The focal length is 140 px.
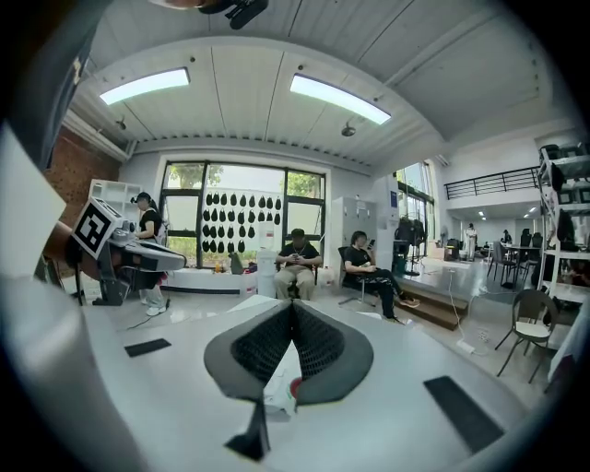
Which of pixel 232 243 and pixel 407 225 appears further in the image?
pixel 407 225

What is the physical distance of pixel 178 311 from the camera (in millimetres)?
1459

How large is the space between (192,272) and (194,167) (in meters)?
2.105

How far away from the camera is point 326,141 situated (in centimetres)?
230.9

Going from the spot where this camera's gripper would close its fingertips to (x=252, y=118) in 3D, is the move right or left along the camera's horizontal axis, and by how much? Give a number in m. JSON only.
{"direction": "left", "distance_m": 0.663}

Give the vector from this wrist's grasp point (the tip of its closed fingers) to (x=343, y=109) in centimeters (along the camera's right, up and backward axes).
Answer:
(67.7, 177.0, -139.3)

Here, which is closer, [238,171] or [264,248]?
[264,248]

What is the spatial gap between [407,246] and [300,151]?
3640mm

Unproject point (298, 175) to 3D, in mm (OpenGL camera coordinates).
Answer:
(65, 1291, -3028)

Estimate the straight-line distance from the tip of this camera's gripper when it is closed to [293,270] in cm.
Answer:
193.9

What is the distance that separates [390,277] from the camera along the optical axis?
1.509 meters

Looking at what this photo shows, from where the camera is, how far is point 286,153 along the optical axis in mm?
2494

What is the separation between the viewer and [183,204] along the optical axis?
7.622 ft

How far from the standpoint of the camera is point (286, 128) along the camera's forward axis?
6.599 ft

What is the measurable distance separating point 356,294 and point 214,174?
12.052 ft

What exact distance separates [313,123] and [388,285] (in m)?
2.583

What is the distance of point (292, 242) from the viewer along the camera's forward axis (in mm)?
2193

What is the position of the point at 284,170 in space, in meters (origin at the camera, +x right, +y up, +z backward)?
(-0.241, 1.363, -2.883)

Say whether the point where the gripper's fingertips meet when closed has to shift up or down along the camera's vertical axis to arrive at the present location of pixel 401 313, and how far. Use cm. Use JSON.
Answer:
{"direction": "down", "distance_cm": 116.0}

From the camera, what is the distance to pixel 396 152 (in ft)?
7.497

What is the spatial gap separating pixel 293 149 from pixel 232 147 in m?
1.173

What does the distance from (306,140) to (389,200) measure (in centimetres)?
278.9

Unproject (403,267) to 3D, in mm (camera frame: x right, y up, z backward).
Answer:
(2724, -902, -2926)

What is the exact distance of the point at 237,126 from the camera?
189.4 cm
